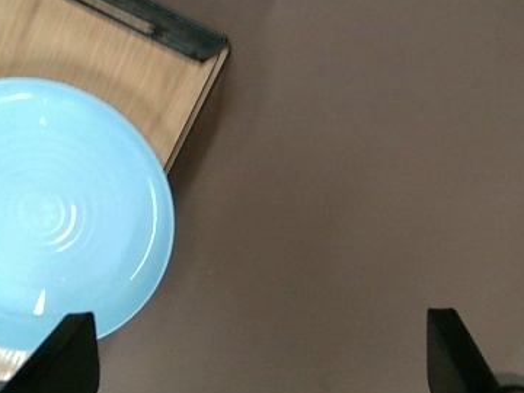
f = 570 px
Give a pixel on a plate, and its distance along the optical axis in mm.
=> (26, 211), 366 millimeters
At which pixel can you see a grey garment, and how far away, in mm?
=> Not in this picture
